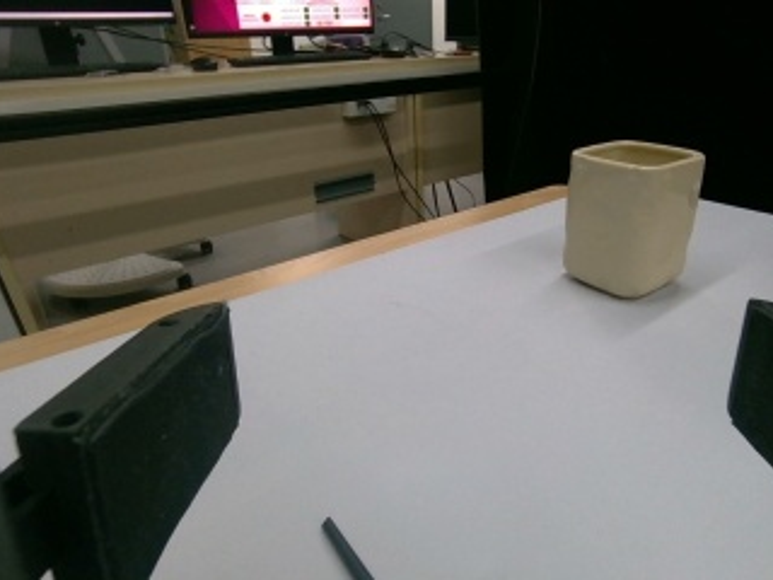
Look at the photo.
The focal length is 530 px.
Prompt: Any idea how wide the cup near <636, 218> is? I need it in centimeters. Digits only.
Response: 9.6

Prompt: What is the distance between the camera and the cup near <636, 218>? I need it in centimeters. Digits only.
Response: 37.8

